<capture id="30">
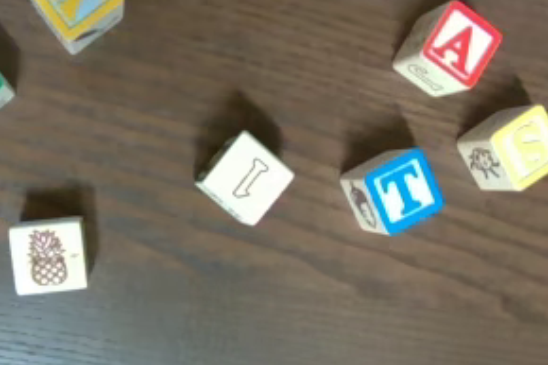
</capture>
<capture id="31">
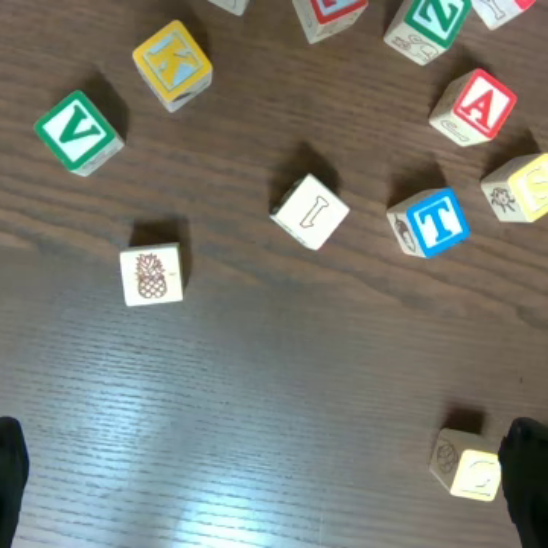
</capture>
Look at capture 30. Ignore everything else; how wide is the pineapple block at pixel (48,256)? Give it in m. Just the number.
0.031
